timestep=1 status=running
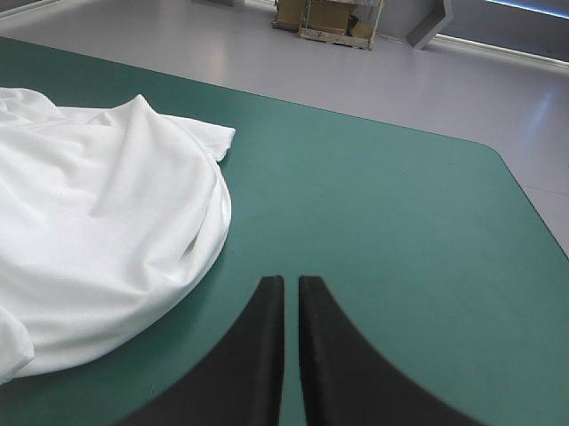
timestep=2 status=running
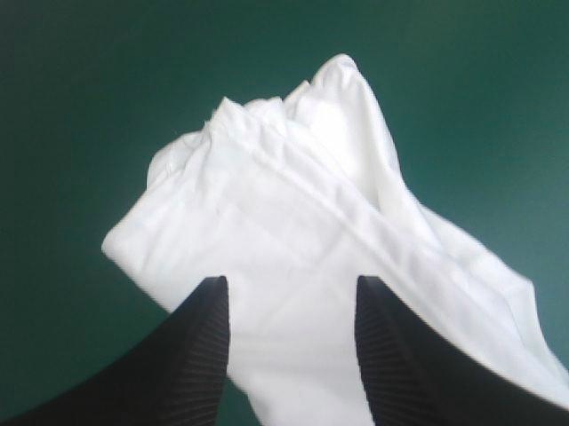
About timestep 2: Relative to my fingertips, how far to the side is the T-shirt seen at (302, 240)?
1.1cm to the right.
